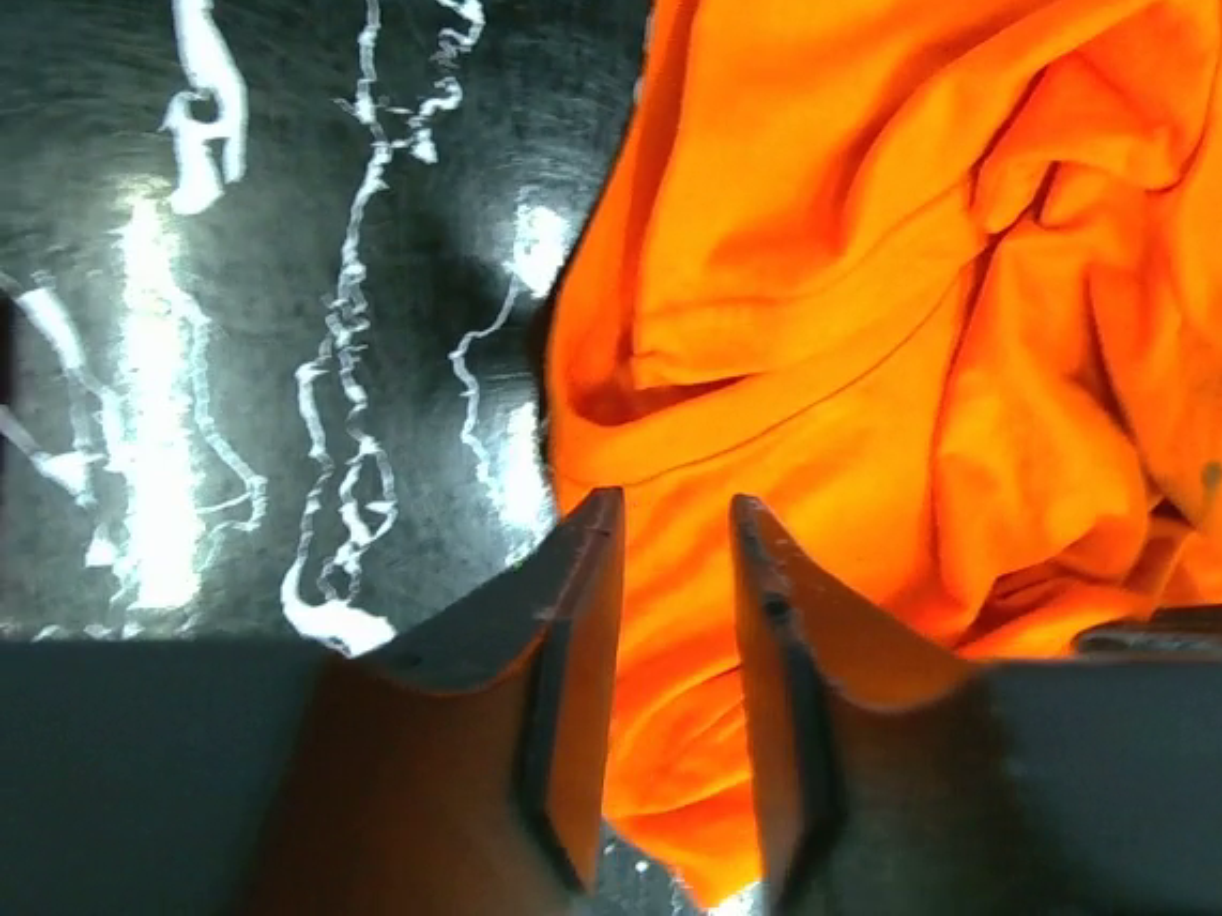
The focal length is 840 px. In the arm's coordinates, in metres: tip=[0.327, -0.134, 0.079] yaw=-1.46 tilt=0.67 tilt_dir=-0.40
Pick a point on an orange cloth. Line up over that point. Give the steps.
Orange cloth: at (972, 262)
Spot straight below the gripper: (597, 431)
Error right in the image ≈ 0.110 m
Error up in the image ≈ 0.035 m
Image right, in the arm's axes = (cos(yaw), sin(yaw)) = (cos(-1.46), sin(-1.46)) = (0.111, -0.994)
Image up, in the arm's axes = (-sin(yaw), cos(yaw)) = (0.994, 0.111)
Move = error right * image right + error up * image up = 0.110 * (0.111, -0.994) + 0.035 * (0.994, 0.111) = (0.047, -0.105) m
New position = tip + move = (0.327, -0.134) + (0.047, -0.105) = (0.374, -0.239) m
Length of the move = sqrt(0.047^2 + (-0.105)^2) = 0.115 m
Already lined up (within 0.02 m)? 0.115 >= 0.02, so no
